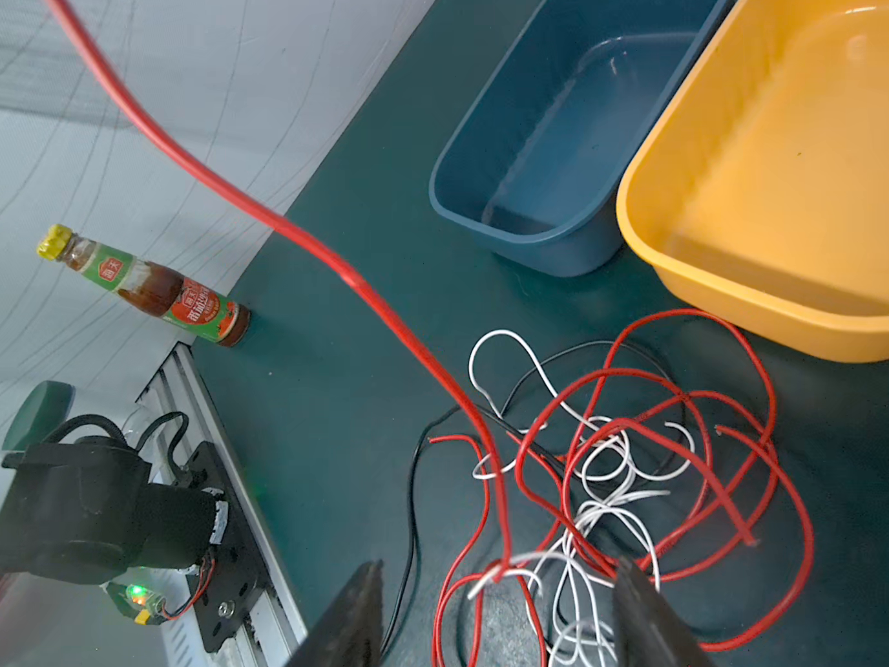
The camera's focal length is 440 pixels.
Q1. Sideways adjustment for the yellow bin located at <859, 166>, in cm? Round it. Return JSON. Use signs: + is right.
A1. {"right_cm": 21}

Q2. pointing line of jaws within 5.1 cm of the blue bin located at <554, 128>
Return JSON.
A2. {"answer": false}

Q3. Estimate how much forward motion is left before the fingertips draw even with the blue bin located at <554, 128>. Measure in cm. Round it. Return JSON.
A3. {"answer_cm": 37}

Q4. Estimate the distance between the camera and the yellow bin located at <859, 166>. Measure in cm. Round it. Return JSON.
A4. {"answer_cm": 25}

